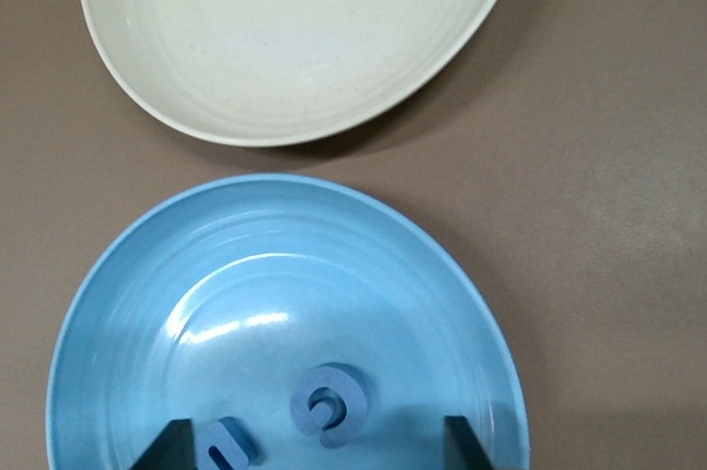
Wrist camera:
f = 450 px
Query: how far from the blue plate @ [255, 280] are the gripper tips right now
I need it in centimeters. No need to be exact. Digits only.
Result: 7
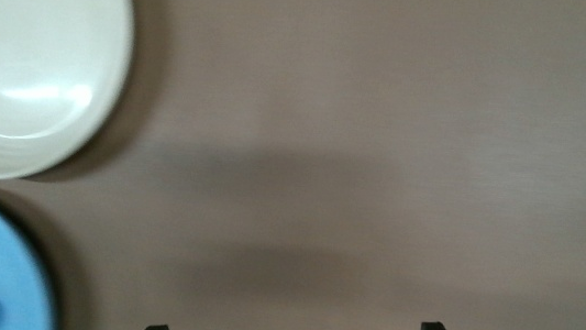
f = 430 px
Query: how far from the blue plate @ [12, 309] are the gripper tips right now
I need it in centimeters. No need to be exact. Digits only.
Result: 26
